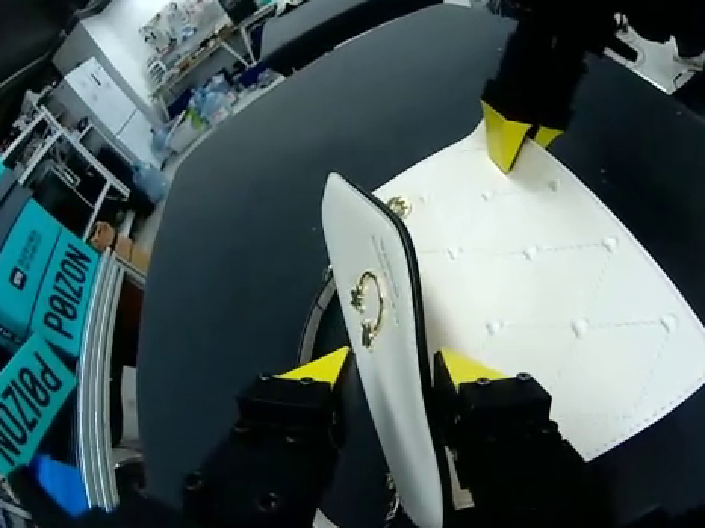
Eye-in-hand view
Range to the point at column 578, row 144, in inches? 8 in
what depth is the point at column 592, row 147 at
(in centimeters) 19 cm
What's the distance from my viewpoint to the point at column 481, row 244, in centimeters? 16 cm
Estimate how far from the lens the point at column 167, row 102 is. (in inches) 133 in
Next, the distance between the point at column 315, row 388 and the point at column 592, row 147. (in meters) 0.26 m
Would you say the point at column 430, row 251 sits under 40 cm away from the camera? yes
